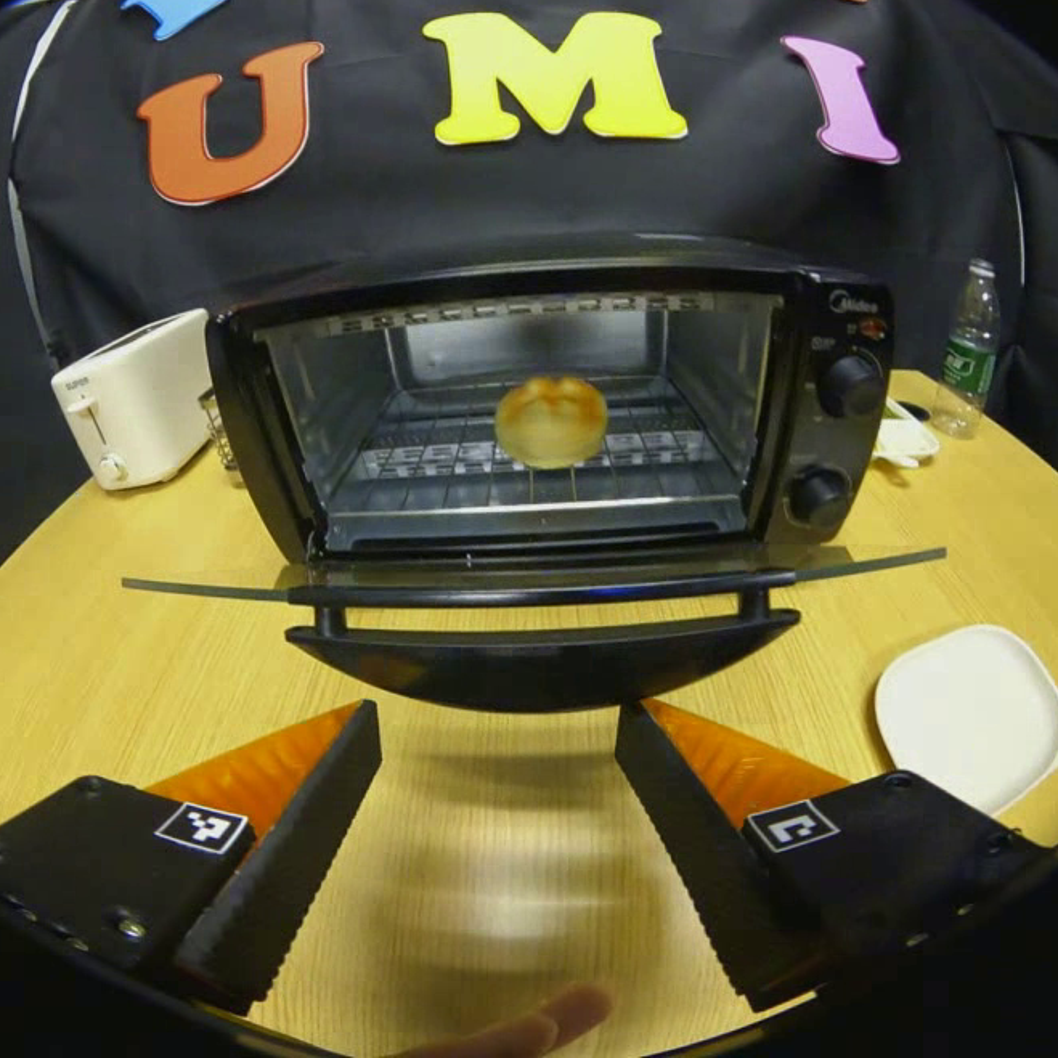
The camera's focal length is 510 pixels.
**the round golden bun located at (x=551, y=410), width
Report lengths in centimetres. Roughly is fine. Return JSON.**
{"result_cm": 6}

**Along the viewing direction, how far away is the round golden bun located at (x=551, y=410)? Report lengths in centimetres. Roughly is fine. Return JSON.**
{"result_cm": 28}

**Distance of the white toaster located at (x=130, y=389) relative to the black handle located at (x=545, y=670)? Report lengths in centimetres. Roughly is fine. Return JSON.**
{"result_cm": 45}

